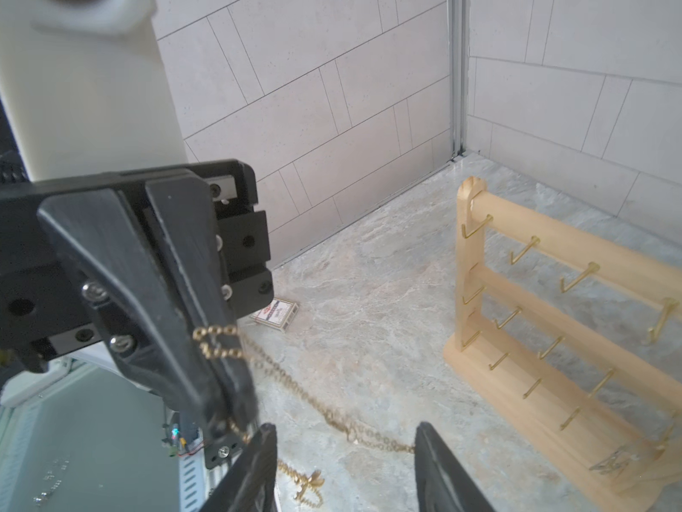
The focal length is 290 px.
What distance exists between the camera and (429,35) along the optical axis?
654mm

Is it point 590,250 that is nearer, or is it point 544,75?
point 590,250

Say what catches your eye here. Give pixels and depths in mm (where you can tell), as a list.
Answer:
- jewelry display stand [545,237]: 218 mm
- worktop [368,288]: 587 mm
- necklace [301,389]

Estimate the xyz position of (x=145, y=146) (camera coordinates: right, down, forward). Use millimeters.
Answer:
(-78, -40, 117)

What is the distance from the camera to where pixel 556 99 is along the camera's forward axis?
0.55 meters

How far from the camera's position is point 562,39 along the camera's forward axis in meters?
0.50

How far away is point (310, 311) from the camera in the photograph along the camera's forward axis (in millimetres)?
595

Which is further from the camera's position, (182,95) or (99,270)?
(182,95)

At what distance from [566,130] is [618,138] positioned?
0.284 feet

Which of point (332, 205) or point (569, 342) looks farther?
point (332, 205)

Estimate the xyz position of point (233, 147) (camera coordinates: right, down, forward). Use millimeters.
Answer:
(-227, -211, 619)

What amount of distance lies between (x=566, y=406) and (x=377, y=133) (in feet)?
2.06

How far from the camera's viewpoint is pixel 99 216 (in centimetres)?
8.7

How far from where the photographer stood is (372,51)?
2.057 feet

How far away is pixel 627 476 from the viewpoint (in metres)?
0.26

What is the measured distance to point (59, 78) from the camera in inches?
3.75

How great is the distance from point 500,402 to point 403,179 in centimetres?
59.7

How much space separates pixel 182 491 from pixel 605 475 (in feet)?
1.86
